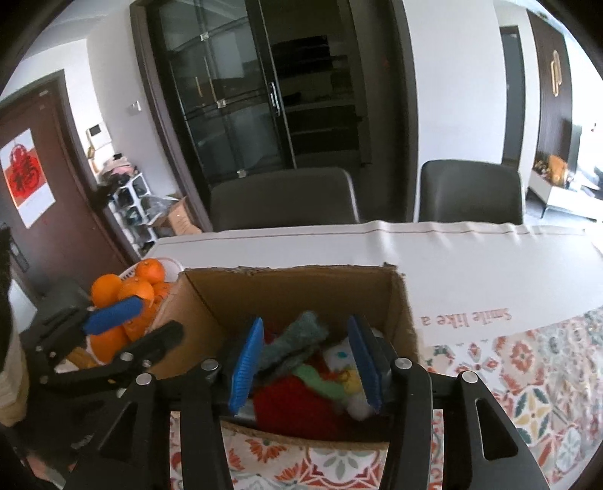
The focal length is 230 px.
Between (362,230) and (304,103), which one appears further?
(304,103)

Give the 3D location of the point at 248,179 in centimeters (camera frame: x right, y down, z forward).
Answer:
(-14.0, -19.7, 54.0)

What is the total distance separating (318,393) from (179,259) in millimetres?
505

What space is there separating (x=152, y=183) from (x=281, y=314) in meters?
1.754

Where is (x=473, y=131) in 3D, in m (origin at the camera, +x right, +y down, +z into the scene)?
(0.936, -0.711, 0.889)

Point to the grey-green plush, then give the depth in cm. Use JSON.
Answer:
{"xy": [301, 336], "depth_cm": 19.3}

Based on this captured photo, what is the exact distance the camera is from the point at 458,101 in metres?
0.803

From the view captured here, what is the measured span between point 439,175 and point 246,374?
58.7 cm

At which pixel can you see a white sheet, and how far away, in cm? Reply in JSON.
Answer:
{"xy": [452, 255], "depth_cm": 38.6}

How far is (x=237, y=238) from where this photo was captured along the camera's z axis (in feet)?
1.808

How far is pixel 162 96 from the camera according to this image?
3.364 ft

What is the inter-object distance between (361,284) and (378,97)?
4.475 ft

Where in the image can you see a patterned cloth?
[527, 377]

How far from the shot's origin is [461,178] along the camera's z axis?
47.0cm

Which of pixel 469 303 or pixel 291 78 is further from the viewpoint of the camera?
pixel 291 78

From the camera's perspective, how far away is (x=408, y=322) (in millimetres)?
155

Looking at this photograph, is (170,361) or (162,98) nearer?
(170,361)

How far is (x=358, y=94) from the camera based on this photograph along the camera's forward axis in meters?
1.105

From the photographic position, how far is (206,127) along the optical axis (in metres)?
1.235

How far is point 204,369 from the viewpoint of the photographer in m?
0.073
